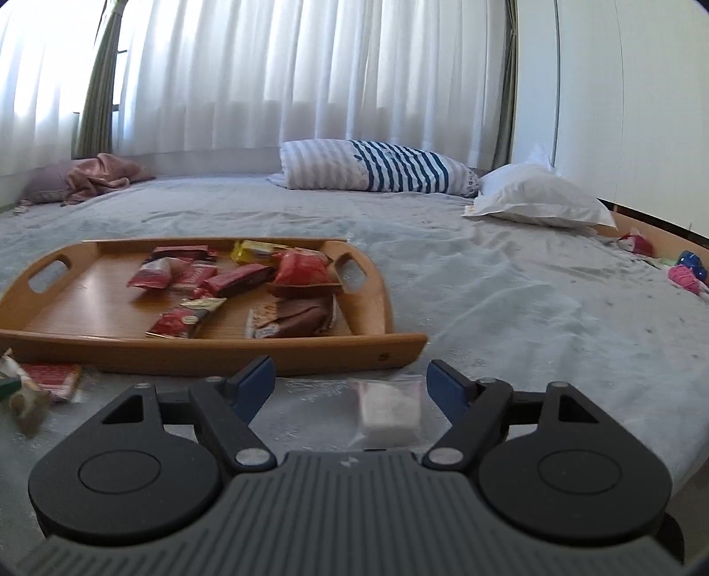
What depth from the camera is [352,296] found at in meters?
0.28

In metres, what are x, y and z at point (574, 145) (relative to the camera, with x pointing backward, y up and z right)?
(-1.095, 0.589, 0.957)

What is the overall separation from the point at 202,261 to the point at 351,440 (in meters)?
0.27

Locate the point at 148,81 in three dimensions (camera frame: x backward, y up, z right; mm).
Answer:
(-1263, 1068, -1080)

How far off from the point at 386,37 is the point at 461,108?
58.2 centimetres

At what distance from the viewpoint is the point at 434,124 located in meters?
1.64

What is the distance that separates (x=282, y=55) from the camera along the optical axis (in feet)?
4.52

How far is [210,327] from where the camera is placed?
0.23 m

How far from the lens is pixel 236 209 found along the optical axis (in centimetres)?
72.6

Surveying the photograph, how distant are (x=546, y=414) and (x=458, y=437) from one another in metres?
0.03

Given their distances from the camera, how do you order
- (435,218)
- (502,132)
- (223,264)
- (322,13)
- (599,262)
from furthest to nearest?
1. (502,132)
2. (322,13)
3. (435,218)
4. (599,262)
5. (223,264)

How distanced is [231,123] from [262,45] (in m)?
0.46

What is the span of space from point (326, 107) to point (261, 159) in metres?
0.43

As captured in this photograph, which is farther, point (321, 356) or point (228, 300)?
point (228, 300)

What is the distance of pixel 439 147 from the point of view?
5.560 feet

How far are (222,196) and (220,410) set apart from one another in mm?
943

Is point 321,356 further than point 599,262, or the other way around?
point 599,262

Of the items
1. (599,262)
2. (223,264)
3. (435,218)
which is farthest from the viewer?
(435,218)

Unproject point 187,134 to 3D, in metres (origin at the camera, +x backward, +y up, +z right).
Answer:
(-1.441, 0.771, -0.856)

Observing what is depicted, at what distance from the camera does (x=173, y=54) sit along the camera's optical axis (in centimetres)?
123.7

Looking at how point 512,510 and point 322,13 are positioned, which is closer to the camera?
point 512,510

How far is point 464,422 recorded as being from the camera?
0.224ft

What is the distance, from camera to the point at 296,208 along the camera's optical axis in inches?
31.52
